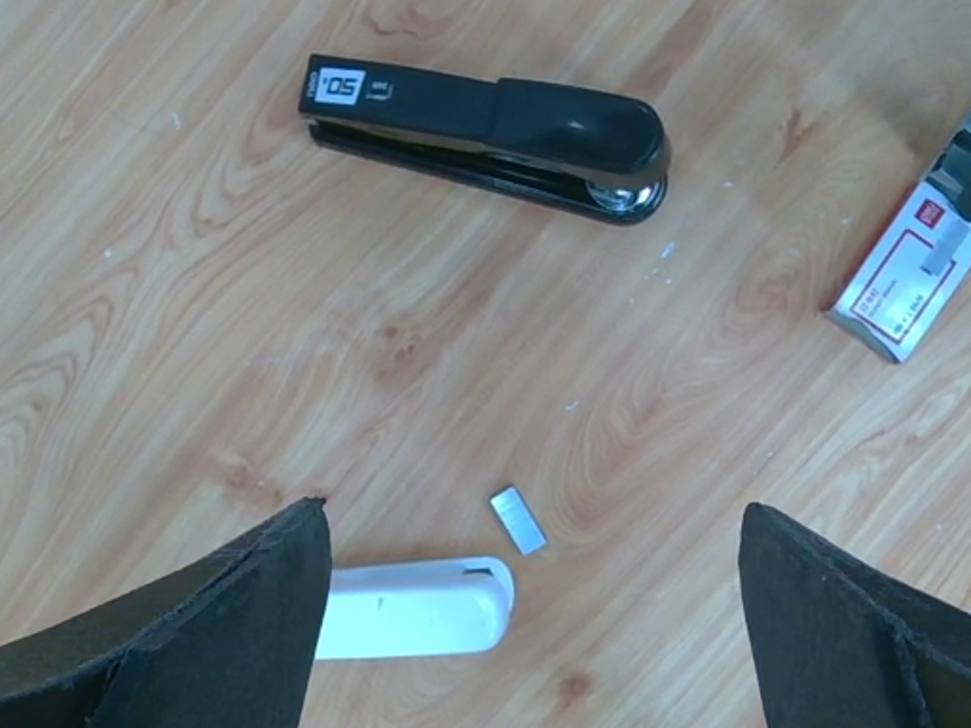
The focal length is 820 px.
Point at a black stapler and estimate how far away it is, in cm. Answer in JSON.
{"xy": [562, 146], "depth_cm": 29.1}
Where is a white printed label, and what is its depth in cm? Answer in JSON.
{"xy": [338, 90], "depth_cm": 31.5}
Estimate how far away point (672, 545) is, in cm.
36.5
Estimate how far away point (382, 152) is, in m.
0.346
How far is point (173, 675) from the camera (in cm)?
8.4
